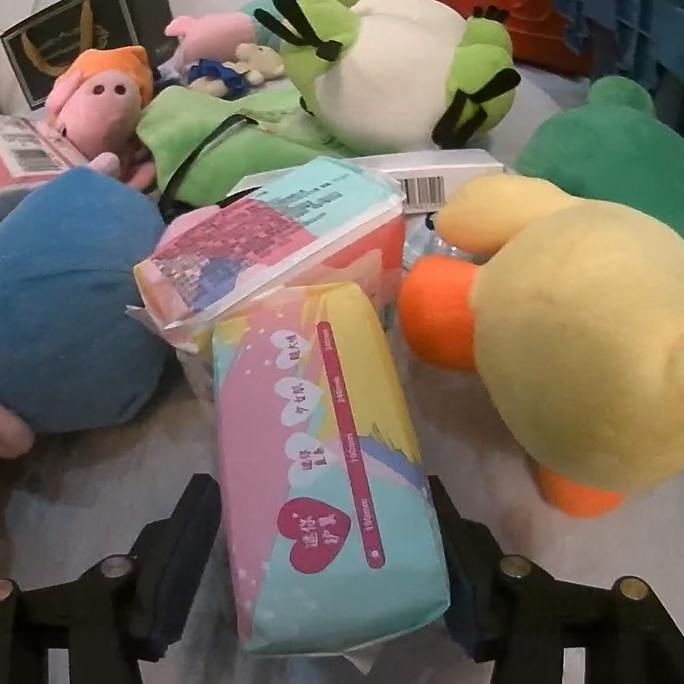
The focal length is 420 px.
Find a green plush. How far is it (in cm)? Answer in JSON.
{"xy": [632, 178], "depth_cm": 9.8}
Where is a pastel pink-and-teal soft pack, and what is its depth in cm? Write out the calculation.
Position in the image: (331, 488)
Edge pixels: (220, 483), (420, 456)
Size in the image = sqrt((420 - 220)^2 + (483 - 456)^2) = 202 px
Physical size ≈ 4.1 cm
Distance from the camera = focal length * physical size / size in the image = 420 * 4.1 / 202 = 8.5 cm
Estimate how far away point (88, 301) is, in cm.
10.9
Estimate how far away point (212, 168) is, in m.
0.22
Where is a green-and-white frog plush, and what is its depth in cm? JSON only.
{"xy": [393, 68], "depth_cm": 17.3}
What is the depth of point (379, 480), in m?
0.08
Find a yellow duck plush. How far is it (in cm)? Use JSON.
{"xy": [585, 330], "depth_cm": 7.2}
